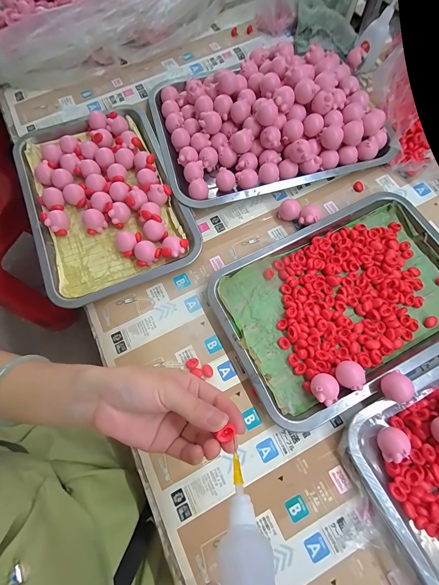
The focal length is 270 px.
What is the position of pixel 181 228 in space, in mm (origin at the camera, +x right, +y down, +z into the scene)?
(-54, -90, 382)

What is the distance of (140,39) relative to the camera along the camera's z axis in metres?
0.469

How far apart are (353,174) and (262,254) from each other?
20.4 cm

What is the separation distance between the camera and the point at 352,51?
1.555 ft

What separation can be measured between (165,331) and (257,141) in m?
0.311

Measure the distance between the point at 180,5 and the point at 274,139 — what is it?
1.071 feet

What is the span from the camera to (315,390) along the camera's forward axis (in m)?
0.290

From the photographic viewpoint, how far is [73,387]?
0.736 ft

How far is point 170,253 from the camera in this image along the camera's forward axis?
35.5cm

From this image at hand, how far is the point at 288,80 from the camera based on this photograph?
396 mm

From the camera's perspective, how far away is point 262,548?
0.468 ft

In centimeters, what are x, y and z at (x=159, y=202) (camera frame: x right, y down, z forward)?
(-8.8, -13.2, 39.6)

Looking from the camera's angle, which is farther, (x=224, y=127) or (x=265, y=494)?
(x=224, y=127)

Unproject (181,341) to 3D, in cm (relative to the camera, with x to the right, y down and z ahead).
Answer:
(-4.8, 6.2, 34.1)

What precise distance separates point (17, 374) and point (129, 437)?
0.120 meters

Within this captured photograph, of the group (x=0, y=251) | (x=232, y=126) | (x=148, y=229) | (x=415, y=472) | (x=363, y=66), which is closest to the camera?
(x=415, y=472)

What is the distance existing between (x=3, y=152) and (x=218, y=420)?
68.54 inches

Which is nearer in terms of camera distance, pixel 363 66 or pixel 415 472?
pixel 415 472

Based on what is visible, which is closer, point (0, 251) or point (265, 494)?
point (265, 494)

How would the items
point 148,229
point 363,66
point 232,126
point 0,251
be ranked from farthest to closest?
point 0,251 > point 363,66 > point 232,126 > point 148,229

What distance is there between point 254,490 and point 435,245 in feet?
1.256

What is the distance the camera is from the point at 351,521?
0.274m

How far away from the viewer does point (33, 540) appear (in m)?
0.212
